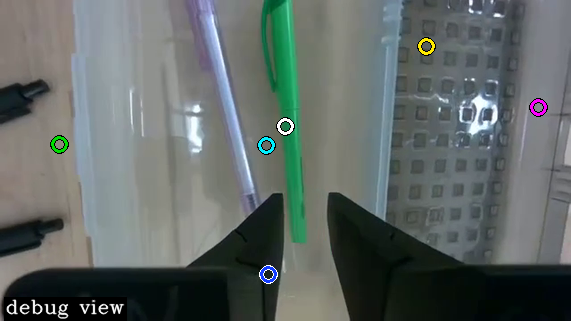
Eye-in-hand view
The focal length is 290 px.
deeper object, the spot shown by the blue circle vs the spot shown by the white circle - The spot shown by the white circle.
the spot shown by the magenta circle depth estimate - 191 mm.
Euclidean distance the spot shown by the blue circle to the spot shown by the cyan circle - 104 mm.
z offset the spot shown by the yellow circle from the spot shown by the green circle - 35 mm.
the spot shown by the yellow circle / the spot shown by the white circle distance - 103 mm.
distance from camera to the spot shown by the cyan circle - 163 mm.
